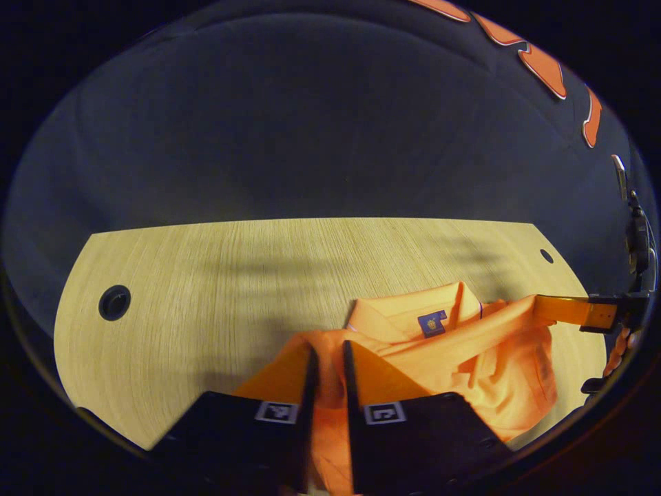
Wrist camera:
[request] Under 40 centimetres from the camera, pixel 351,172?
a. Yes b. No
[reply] a.
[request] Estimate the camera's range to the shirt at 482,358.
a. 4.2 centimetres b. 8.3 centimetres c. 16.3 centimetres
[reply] c.
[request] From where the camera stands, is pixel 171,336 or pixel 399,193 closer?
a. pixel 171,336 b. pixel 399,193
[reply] a.
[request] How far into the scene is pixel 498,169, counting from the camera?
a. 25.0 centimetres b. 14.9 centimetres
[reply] a.
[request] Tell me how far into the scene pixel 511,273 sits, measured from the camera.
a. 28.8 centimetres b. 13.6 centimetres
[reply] a.
